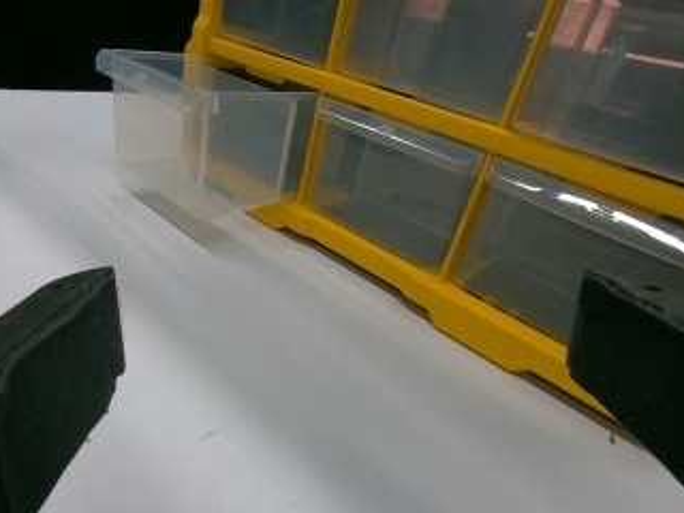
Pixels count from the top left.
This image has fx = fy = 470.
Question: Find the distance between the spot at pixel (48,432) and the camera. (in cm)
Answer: 6.3cm

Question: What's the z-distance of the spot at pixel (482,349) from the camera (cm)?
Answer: 27.2cm

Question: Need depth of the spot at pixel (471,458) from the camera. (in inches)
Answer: 8.1in

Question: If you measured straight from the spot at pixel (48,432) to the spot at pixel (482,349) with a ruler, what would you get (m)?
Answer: 0.244m

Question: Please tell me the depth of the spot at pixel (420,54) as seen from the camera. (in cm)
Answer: 26.9cm

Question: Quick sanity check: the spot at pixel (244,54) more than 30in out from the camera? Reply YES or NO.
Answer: NO

